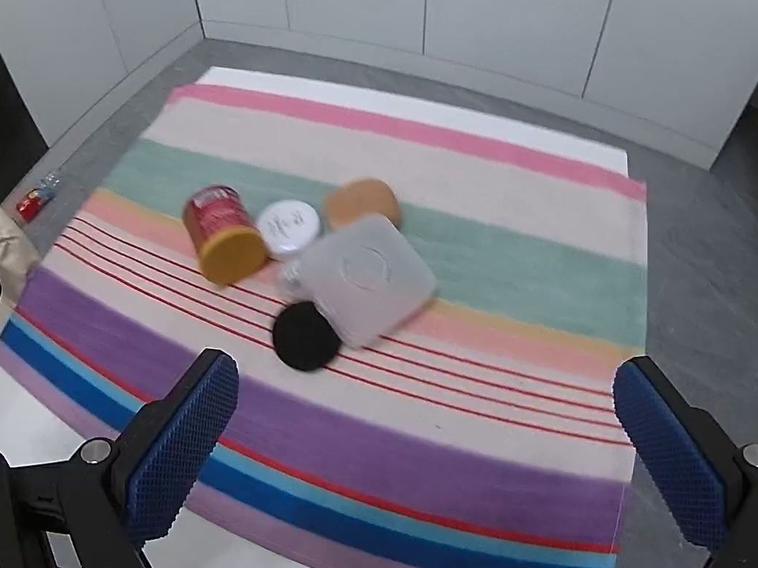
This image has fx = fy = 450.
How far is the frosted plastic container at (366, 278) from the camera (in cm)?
33.4
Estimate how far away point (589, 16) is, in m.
0.979
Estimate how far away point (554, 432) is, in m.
0.288
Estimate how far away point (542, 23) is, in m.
1.050
